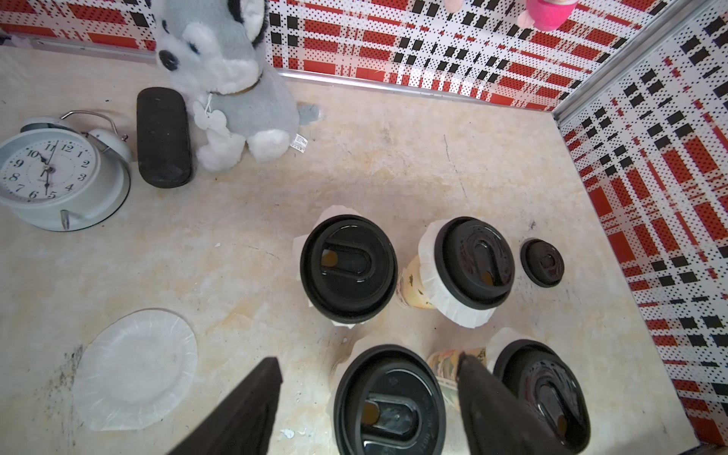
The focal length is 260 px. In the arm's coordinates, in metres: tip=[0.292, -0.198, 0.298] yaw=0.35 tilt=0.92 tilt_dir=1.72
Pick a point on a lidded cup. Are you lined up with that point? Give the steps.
Lidded cup: at (390, 402)
Going straight down, the gripper lands at: (313, 355)
Error right in the picture: about 0.044 m
Error up in the picture: about -0.027 m
Picture right, in the arm's axes = (cos(yaw), sin(yaw)) = (cos(0.35), sin(0.35)) = (0.939, 0.343)
Picture up, in the arm's axes = (-sin(yaw), cos(yaw)) = (-0.343, 0.939)
Move = error right * picture right + error up * picture up = 0.044 * (0.939, 0.343) + (-0.027) * (-0.343, 0.939) = (0.051, -0.010) m
Target = tip + move = (0.292, -0.198) + (0.051, -0.010) = (0.343, -0.208) m
Length of the move = sqrt(0.051^2 + (-0.010)^2) = 0.052 m
Lined up (within 0.02 m)? 0.052 >= 0.02, so no
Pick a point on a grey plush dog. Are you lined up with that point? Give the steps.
Grey plush dog: at (232, 78)
Going straight down, the gripper lands at: (313, 355)
Error right in the picture: about -0.126 m
Error up in the picture: about 0.271 m
Picture right, in the arm's axes = (cos(yaw), sin(yaw)) = (cos(0.35), sin(0.35)) = (0.939, 0.343)
Picture up, in the arm's axes = (-sin(yaw), cos(yaw)) = (-0.343, 0.939)
Move = error right * picture right + error up * picture up = -0.126 * (0.939, 0.343) + 0.271 * (-0.343, 0.939) = (-0.211, 0.211) m
Target = tip + move = (0.292, -0.198) + (-0.211, 0.211) = (0.081, 0.013) m
Length of the move = sqrt((-0.211)^2 + 0.211^2) = 0.298 m
Lined up (within 0.02 m)? 0.298 >= 0.02, so no
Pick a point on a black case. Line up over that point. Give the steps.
Black case: at (163, 137)
Going straight down, the gripper lands at: (313, 355)
Error right in the picture: about -0.237 m
Error up in the picture: about 0.267 m
Picture right, in the arm's axes = (cos(yaw), sin(yaw)) = (cos(0.35), sin(0.35)) = (0.939, 0.343)
Picture up, in the arm's axes = (-sin(yaw), cos(yaw)) = (-0.343, 0.939)
Move = error right * picture right + error up * picture up = -0.237 * (0.939, 0.343) + 0.267 * (-0.343, 0.939) = (-0.314, 0.169) m
Target = tip + move = (0.292, -0.198) + (-0.314, 0.169) = (-0.022, -0.029) m
Length of the move = sqrt((-0.314)^2 + 0.169^2) = 0.357 m
Lined up to begin with (within 0.02 m)? 0.357 >= 0.02, so no
